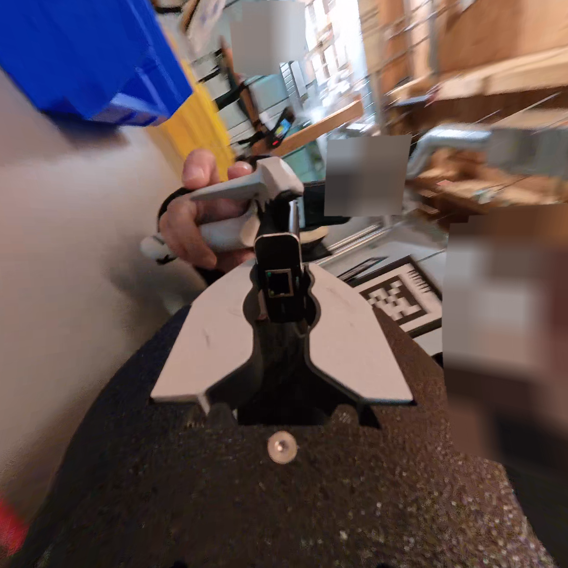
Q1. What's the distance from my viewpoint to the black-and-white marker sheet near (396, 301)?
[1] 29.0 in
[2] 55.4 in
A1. [1]

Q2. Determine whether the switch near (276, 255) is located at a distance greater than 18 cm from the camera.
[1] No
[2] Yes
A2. [1]

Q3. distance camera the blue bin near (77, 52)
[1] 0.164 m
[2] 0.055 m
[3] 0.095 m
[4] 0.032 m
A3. [1]

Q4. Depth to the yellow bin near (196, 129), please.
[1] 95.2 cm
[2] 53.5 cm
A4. [2]

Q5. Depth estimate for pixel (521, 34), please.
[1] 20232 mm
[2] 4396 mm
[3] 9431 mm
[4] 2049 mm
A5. [4]

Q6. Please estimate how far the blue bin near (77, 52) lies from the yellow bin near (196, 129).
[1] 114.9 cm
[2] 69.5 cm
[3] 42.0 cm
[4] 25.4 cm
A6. [3]

